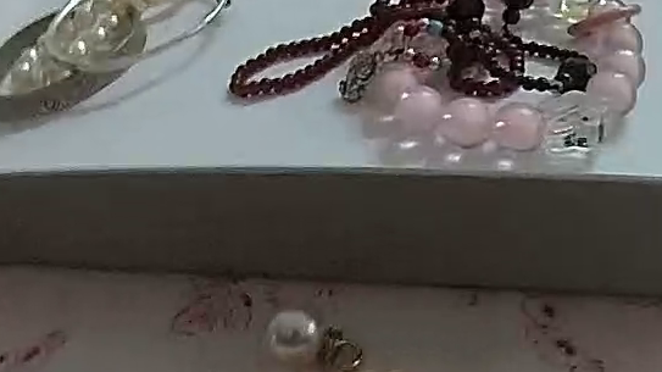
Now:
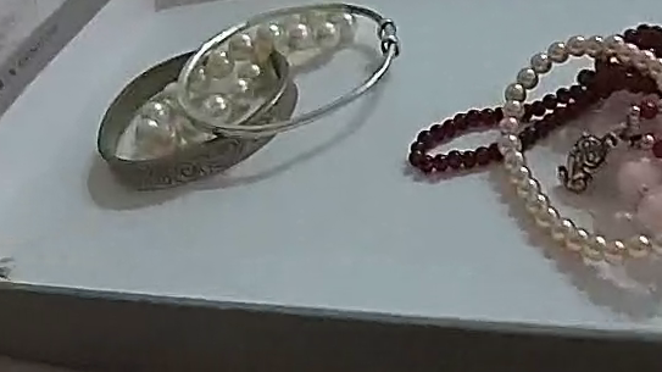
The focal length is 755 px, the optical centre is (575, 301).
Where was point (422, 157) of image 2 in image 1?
[240, 85]
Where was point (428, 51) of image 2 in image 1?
[259, 1]
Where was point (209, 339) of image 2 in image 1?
[38, 209]
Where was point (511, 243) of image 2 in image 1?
[294, 144]
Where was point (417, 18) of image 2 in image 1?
out of view
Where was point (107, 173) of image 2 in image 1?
out of view
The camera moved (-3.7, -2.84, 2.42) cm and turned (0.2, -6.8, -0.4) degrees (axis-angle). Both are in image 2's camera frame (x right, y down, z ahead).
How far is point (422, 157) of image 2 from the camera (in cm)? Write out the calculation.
In image 1: (240, 85)
Lens distortion: too large to triangulate
Depth ≈ 18.8 cm
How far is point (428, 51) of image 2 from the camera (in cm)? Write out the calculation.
In image 1: (259, 1)
Lens distortion: too large to triangulate
Depth ≈ 22.6 cm
